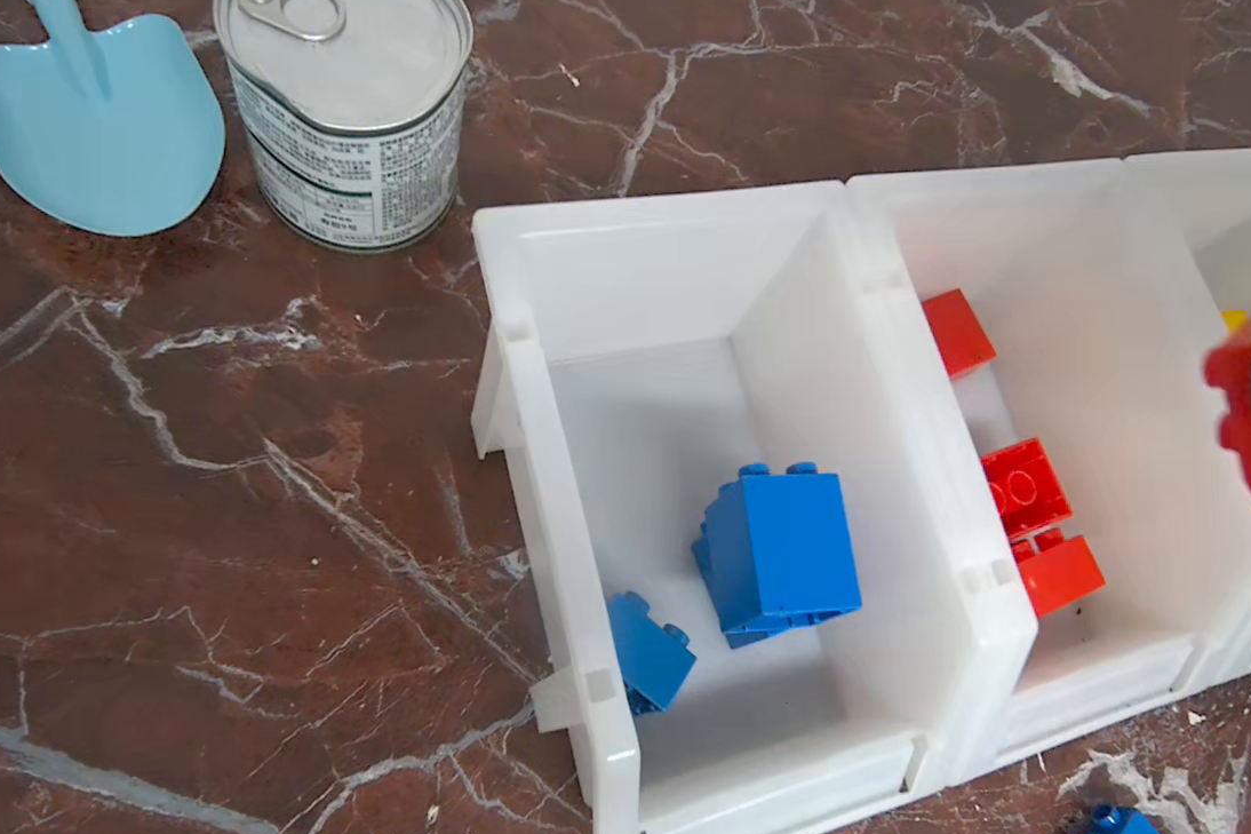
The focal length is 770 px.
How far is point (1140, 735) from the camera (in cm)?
31.2
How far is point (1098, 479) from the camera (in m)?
0.304
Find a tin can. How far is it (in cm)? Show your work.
Position in the image: (336, 12)
Endpoints: (240, 112), (470, 48)
Size in the image = √((470 - 240)² + (112 - 48)²) = 239 px
Actual size ≈ 7.4 cm
Distance = focal length × actual size / size in the image = 770 × 7.4 / 239 = 23.8 cm
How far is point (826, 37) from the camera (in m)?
0.377
